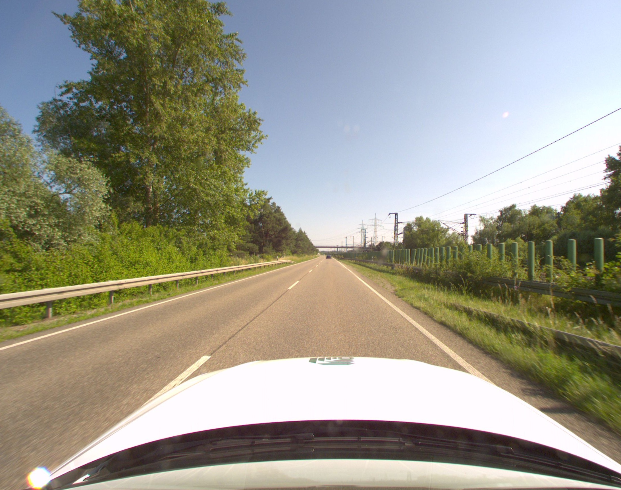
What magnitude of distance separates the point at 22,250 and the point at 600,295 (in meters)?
16.1

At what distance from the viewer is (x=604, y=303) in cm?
562

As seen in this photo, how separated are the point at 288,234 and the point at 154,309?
6405 cm

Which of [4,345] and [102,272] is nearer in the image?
[4,345]

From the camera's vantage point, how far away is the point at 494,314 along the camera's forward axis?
16.7 ft

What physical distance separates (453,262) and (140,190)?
21.6 meters

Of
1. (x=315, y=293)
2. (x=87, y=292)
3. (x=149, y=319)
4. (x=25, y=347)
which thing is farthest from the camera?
(x=315, y=293)

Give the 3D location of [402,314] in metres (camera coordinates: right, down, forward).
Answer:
(2.26, 1.69, 6.57)

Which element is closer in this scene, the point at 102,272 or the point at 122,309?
the point at 122,309

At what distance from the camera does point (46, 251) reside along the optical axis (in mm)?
9497

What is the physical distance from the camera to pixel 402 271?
60.8 feet

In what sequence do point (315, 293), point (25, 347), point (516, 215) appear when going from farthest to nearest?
point (516, 215), point (315, 293), point (25, 347)

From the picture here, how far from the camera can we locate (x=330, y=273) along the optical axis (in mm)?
22338

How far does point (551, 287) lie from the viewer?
689 cm

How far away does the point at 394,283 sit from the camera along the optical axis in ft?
45.0

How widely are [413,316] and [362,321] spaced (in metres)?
1.39

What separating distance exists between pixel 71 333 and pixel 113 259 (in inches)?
287

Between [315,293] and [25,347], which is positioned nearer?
[25,347]

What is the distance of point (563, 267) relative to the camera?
6.75 metres

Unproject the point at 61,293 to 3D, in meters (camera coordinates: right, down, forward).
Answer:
(-6.50, 1.27, 7.64)

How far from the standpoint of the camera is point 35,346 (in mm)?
5041

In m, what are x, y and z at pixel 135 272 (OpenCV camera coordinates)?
(-7.74, 1.21, 12.74)

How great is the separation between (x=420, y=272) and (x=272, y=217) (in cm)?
5723
